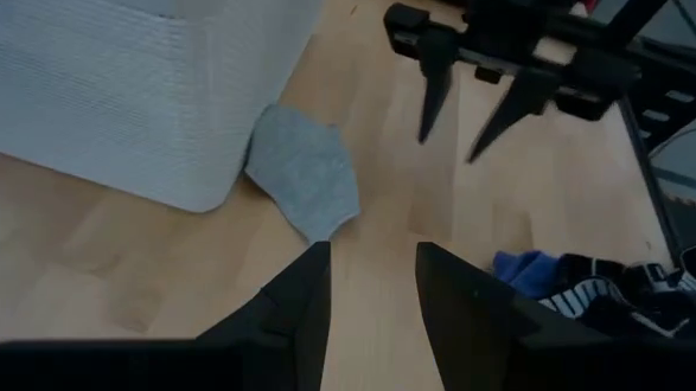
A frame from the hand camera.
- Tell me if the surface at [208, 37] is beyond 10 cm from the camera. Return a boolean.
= true
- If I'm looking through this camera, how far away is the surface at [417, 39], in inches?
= 12
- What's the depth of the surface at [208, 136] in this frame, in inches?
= 10
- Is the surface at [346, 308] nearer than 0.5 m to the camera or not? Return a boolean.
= true
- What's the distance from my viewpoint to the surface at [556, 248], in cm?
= 39
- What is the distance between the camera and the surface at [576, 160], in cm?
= 48
